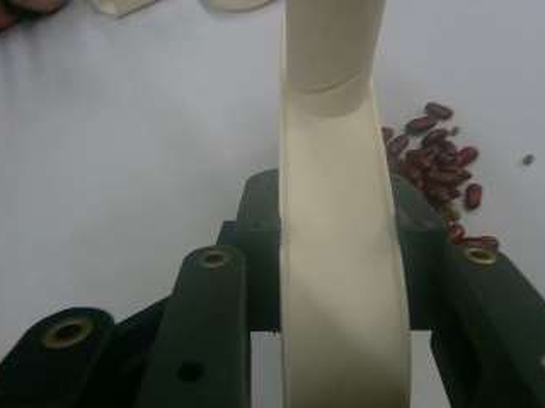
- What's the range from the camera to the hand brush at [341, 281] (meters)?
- The hand brush at [341, 281] sits about 0.075 m away.
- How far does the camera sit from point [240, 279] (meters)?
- Roughly 0.068 m from the viewpoint.
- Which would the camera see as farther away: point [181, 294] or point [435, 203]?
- Probably point [435, 203].
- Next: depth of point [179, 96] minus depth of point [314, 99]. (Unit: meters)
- About 0.159 m.
